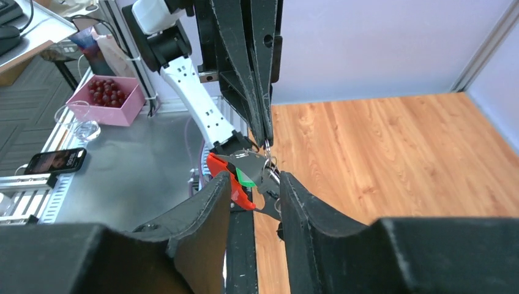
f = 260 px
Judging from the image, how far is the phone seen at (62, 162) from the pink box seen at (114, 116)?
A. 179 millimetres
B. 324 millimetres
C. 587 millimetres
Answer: A.
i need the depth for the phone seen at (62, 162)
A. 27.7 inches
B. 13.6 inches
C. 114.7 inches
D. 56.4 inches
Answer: A.
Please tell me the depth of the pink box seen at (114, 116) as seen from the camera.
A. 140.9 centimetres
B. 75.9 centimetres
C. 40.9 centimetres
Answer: B.
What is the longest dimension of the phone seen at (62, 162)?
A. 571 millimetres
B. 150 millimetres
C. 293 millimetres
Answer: B.
